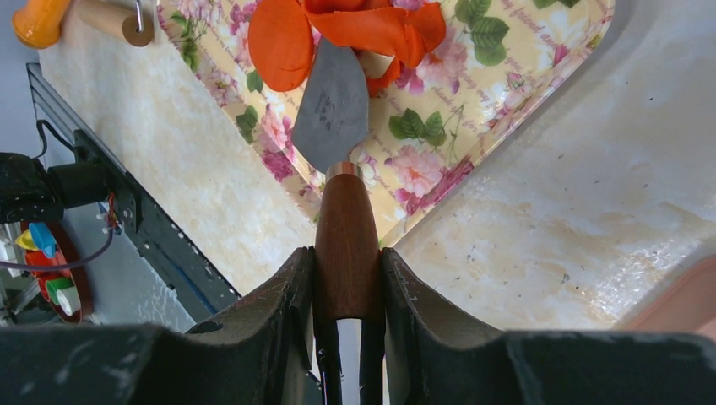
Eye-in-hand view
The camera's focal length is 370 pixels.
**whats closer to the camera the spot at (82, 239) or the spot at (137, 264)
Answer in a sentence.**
Out of the spot at (82, 239) and the spot at (137, 264), closest to the camera is the spot at (137, 264).

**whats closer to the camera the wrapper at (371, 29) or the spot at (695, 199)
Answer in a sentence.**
Out of the wrapper at (371, 29) and the spot at (695, 199), closest to the camera is the spot at (695, 199).

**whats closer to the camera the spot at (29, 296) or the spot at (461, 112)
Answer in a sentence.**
Out of the spot at (29, 296) and the spot at (461, 112), closest to the camera is the spot at (461, 112).

